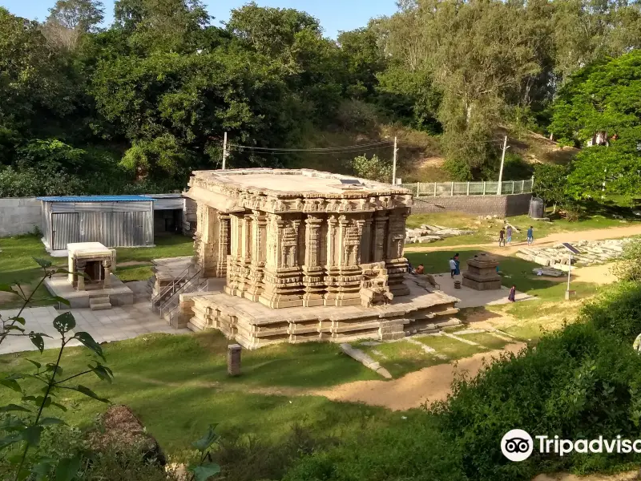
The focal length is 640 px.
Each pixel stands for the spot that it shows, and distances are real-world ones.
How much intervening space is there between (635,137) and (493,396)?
31.3m

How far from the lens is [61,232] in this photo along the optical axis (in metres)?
27.2

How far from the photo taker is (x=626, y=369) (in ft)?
29.6

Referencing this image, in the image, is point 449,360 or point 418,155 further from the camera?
point 418,155

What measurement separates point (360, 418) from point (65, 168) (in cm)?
2716

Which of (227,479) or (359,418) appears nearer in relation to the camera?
(227,479)

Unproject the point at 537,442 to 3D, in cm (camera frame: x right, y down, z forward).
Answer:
(275, 257, 811)

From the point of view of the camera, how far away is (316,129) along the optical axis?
47.4 meters

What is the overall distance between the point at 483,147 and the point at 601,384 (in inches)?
1365

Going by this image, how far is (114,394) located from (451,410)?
301 inches

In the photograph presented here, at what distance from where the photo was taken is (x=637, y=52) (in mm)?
37250

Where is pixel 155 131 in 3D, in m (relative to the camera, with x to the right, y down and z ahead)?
(-9.28, -6.13, 35.81)

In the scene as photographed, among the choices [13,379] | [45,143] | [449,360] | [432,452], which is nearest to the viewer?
[13,379]

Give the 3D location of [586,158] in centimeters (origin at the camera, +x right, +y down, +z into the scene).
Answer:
(1550, -479, 3725)

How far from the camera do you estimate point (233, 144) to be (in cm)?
3722

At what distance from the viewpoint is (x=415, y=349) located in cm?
1580

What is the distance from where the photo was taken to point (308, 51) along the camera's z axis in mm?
46469

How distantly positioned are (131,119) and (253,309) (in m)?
22.7

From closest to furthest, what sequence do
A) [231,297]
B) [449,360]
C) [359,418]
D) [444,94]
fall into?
[359,418] → [449,360] → [231,297] → [444,94]

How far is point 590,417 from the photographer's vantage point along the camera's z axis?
859 centimetres

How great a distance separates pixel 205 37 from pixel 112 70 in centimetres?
979

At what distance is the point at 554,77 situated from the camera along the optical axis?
6041 centimetres
